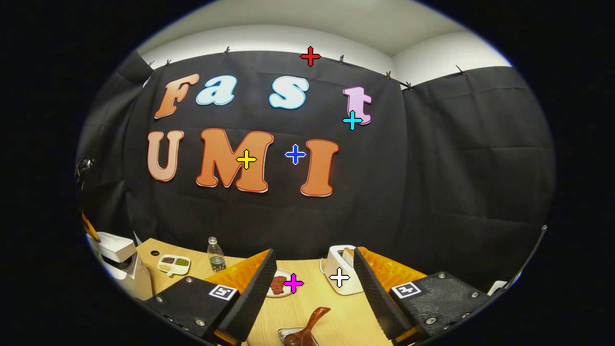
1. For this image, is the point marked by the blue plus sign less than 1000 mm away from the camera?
yes
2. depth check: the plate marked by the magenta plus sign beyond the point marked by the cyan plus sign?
no
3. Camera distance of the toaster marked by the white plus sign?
approximately 451 mm
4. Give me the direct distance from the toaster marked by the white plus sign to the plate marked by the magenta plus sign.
approximately 188 mm
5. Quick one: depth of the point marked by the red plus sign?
approximately 785 mm
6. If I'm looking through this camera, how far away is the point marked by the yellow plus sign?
approximately 723 mm
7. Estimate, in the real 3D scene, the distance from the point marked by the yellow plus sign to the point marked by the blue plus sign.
approximately 229 mm
